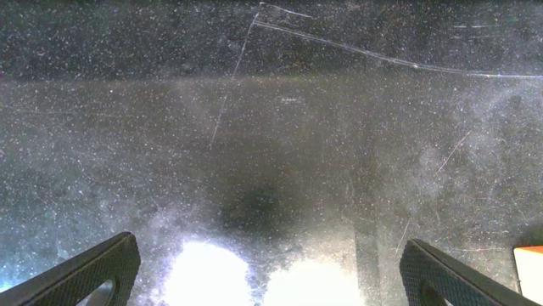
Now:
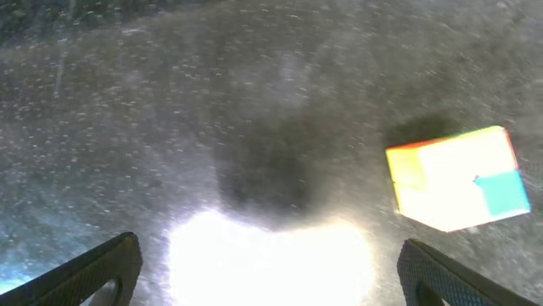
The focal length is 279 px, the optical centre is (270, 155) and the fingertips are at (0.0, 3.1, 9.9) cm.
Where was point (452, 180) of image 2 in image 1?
out of view
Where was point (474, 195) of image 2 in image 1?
out of view
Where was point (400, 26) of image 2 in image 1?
[524, 136]
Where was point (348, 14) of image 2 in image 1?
[482, 119]
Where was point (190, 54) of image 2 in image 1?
[341, 131]
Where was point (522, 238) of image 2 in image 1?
out of view
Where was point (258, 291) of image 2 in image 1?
out of view
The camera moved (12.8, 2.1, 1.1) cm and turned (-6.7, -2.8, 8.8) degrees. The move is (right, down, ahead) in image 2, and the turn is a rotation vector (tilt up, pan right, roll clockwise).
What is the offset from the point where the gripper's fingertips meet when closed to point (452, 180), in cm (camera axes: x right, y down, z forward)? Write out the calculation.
Same point in image 1: out of view, so can't triangulate
Estimated depth ≈ 15.9 cm
Right of the camera = (x - centre x) × depth / focal length = (452 - 270) × 15.9 / 279 = 10.4 cm
Down from the camera = (y - centre y) × depth / focal length = (180 - 155) × 15.9 / 279 = 1.4 cm
From the fingertips = (right, down, depth) - fingertips = (10.4, 1.4, 15.9) - (0.0, 3.1, 9.9) = (10.4, -1.7, 6.0) cm
Would the fingertips close on that exact spot? no
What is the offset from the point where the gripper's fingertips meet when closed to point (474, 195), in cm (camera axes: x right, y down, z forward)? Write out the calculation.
Same point in image 1: out of view, so can't triangulate
Estimated depth ≈ 15.8 cm
Right of the camera ≈ 11.7 cm
Down from the camera ≈ 2.2 cm
From the fingertips = (right, down, depth) - fingertips = (11.7, 2.2, 15.8) - (0.0, 3.1, 9.9) = (11.7, -0.9, 5.9) cm
Would the fingertips close on that exact spot? no
